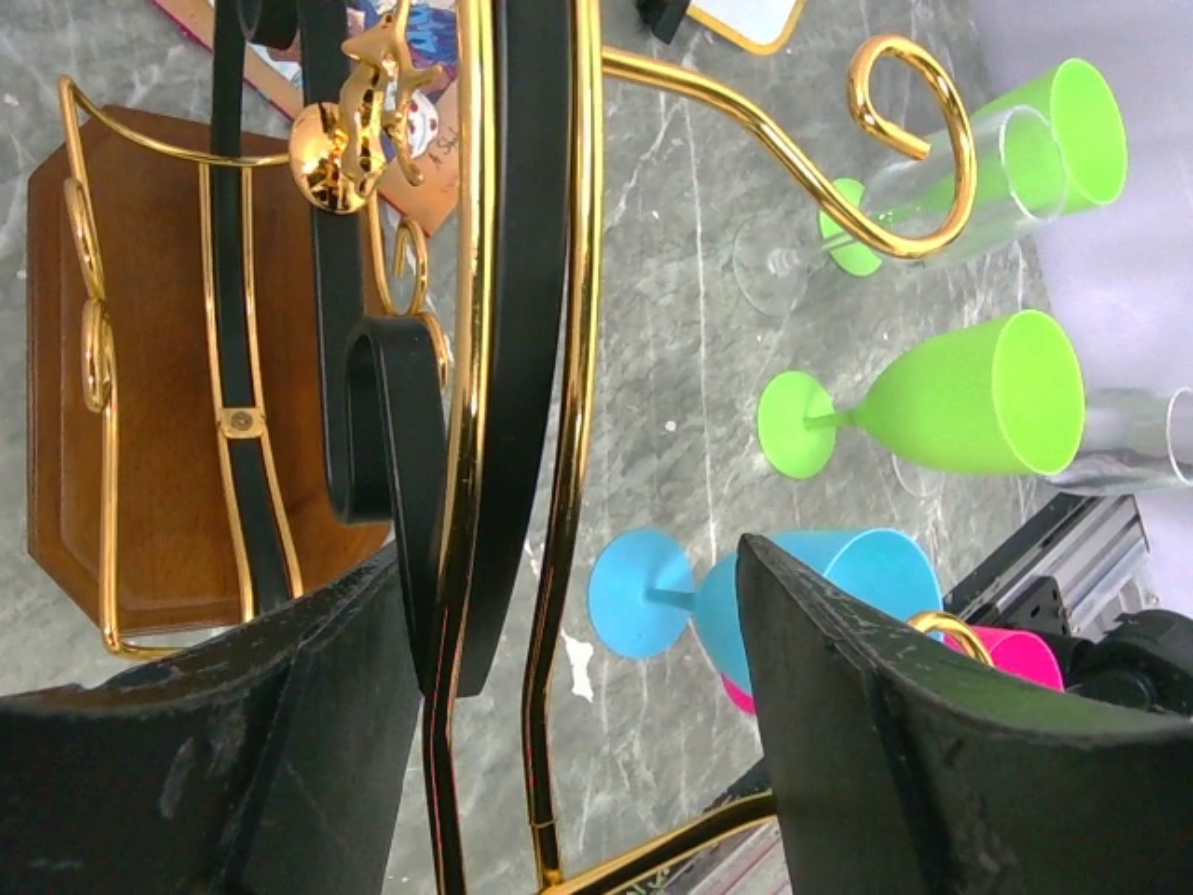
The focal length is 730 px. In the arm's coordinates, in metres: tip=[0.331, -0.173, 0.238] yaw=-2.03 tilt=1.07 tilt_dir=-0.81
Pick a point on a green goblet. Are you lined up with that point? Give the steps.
Green goblet: at (988, 396)
Where the gripper would land if it went straight down: (349, 534)
Offset right in the image ≈ 0.256 m
Offset up in the image ≈ 0.064 m
Image right, in the arm's axes = (cos(yaw), sin(yaw)) = (cos(-2.03), sin(-2.03)) = (-0.443, -0.896)
Image up, in the arm's axes = (-sin(yaw), cos(yaw)) = (0.896, -0.443)
Move = offset right × image right + offset up × image up = 0.256 × (-0.443, -0.896) + 0.064 × (0.896, -0.443) = (-0.056, -0.258) m
New position = tip + move = (0.331, -0.173) + (-0.056, -0.258) = (0.275, -0.431) m
Length of the move = √((-0.056)² + (-0.258)²) = 0.264 m
Lined up (within 0.02 m)? 0.264 ≥ 0.02, so no
